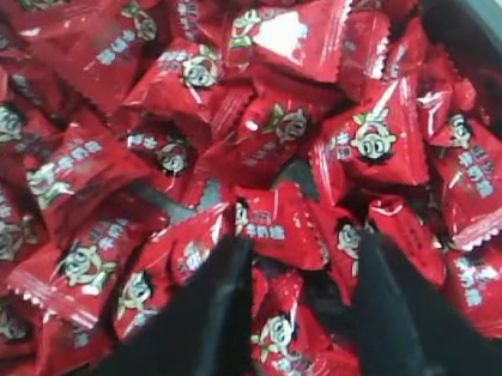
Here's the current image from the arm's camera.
1. To get my fingers lined up with the red candy at (490, 188), which way and how far do I move sideways?
2.1 inches right or so.
2. How much more forward travel do the fingers need to be level with the red candy at (490, 188)?
About 2.1 inches along the axis.
